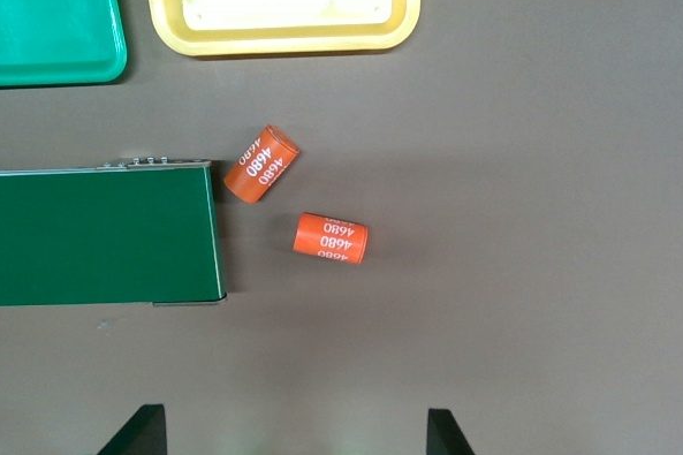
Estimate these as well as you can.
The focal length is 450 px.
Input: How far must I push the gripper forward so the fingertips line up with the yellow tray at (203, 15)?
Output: 331 mm
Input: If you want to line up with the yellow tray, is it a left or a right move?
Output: left
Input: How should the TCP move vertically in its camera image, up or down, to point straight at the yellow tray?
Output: up
